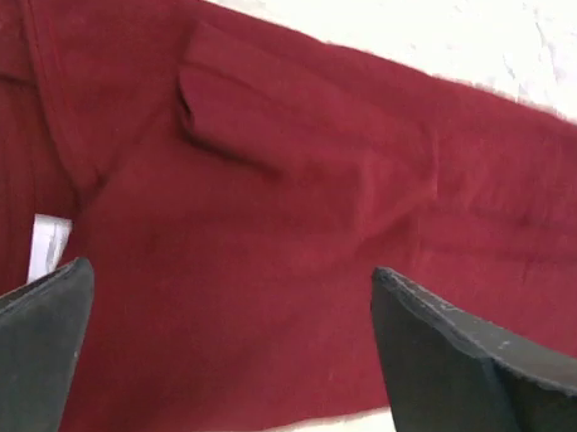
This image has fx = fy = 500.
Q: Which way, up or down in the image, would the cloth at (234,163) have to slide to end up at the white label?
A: Down.
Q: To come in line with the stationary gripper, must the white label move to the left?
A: No.
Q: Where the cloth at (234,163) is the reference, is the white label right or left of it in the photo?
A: Left.
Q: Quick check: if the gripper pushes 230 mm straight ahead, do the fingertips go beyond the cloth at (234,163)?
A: Yes.
